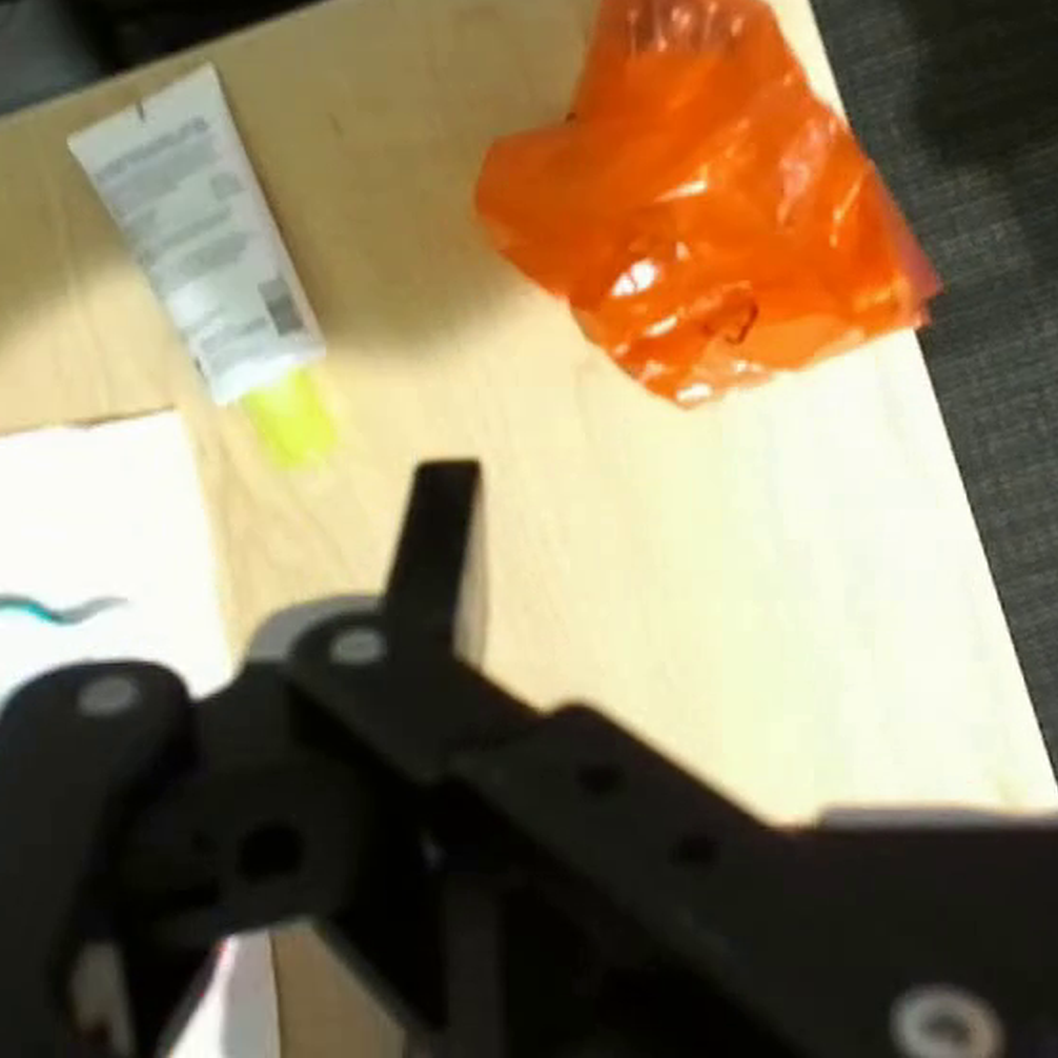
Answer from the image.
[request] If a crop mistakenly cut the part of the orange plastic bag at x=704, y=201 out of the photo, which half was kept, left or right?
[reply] left
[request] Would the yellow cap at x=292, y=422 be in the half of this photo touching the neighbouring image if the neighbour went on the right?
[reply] no
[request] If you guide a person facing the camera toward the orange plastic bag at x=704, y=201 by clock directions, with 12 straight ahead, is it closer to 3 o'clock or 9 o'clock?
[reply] 9 o'clock
